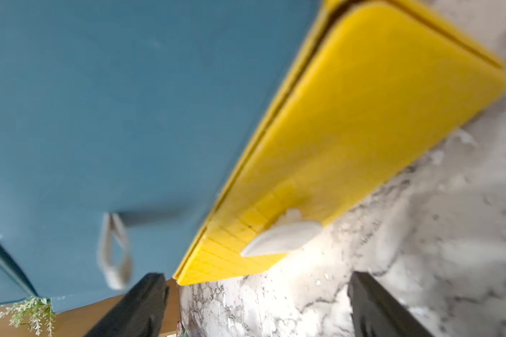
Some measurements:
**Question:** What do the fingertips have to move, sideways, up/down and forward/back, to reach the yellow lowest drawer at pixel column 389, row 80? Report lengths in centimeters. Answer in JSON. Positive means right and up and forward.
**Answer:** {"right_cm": 3.5, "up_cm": 7.5, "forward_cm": 0.0}

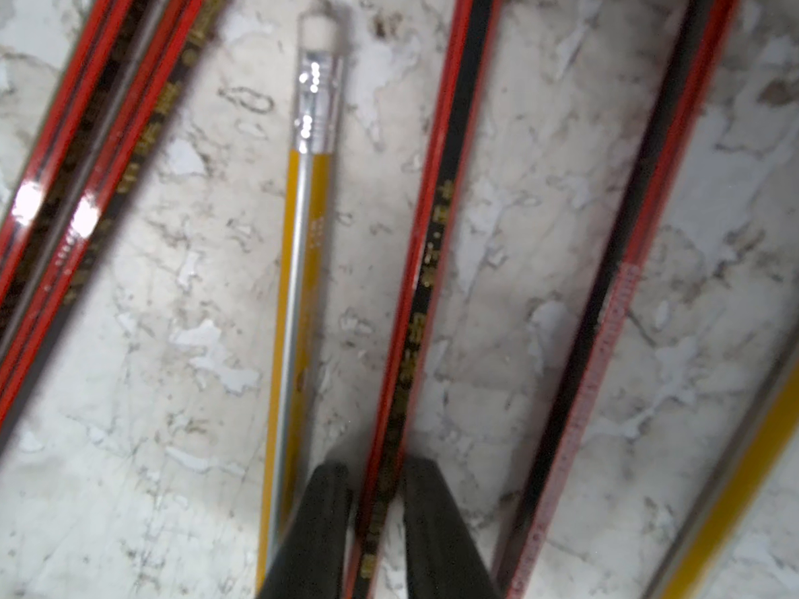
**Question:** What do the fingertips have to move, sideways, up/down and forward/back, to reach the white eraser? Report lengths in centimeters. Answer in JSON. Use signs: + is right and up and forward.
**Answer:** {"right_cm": -0.8, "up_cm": 8.3, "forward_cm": 1.2}

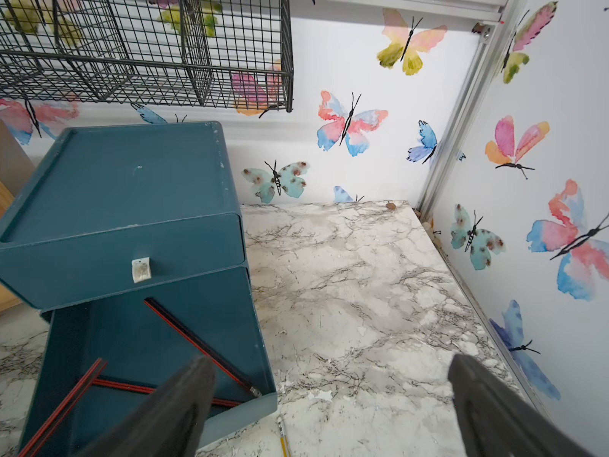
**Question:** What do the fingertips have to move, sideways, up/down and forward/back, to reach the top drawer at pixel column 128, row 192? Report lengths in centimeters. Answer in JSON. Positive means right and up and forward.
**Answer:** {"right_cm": -19.3, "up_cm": 0.5, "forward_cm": 17.2}

